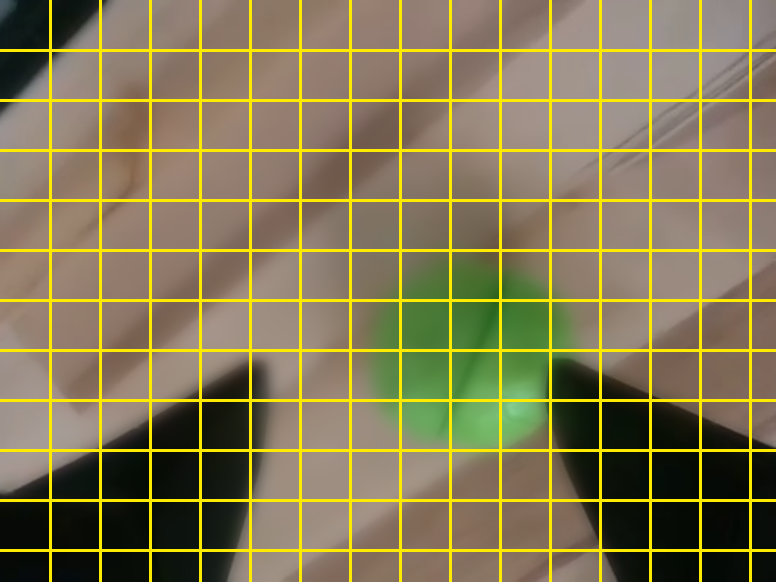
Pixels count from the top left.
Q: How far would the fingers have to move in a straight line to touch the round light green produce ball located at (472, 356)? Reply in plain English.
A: The gap is 1.7 cm.
